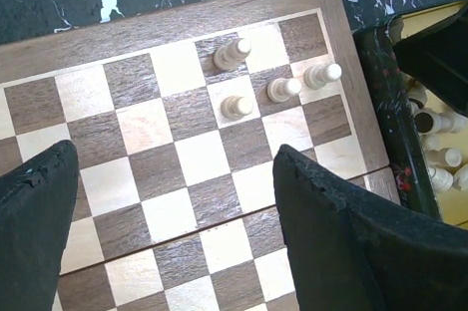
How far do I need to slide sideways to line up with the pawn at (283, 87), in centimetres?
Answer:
right by 6.9
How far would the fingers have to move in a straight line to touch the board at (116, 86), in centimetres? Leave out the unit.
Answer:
13.1
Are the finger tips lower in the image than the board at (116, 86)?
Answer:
yes
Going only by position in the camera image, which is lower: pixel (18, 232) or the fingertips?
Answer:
pixel (18, 232)
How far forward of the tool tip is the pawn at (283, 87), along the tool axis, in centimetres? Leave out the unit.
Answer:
10.3
